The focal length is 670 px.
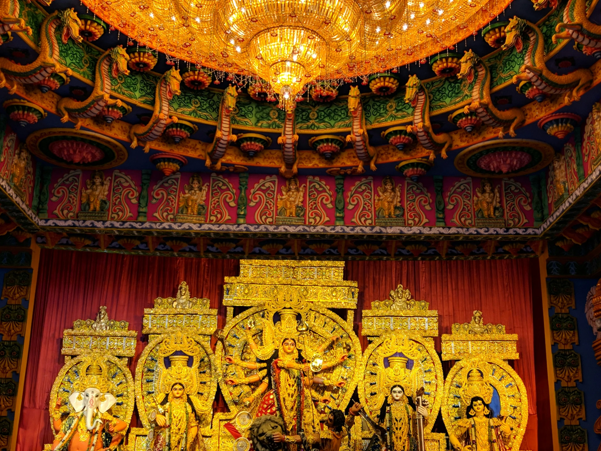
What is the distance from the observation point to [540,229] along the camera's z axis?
1035 cm

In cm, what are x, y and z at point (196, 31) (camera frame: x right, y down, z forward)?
(-120, -225, 781)

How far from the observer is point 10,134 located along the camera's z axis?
935 centimetres

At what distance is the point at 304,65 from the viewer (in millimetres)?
6993

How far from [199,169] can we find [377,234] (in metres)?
3.05

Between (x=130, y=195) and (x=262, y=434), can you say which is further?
(x=130, y=195)

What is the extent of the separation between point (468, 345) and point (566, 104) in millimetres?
4087

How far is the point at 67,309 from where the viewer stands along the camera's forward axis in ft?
35.2

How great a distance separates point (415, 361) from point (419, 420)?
3.36 feet

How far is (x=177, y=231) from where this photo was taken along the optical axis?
34.5ft

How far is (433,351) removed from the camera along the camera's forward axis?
1058cm

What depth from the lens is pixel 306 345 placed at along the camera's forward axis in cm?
1071

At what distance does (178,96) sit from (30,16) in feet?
8.03

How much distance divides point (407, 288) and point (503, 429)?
259 cm

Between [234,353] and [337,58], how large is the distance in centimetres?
521

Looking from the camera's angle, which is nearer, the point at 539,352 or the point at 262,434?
the point at 262,434

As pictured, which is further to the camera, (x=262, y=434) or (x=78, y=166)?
(x=78, y=166)

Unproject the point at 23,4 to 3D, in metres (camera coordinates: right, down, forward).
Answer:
(-3.27, -2.61, 7.93)

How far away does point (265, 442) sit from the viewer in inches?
336

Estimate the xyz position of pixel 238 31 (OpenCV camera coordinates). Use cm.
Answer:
(-64, -199, 688)

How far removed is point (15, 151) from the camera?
9.60m
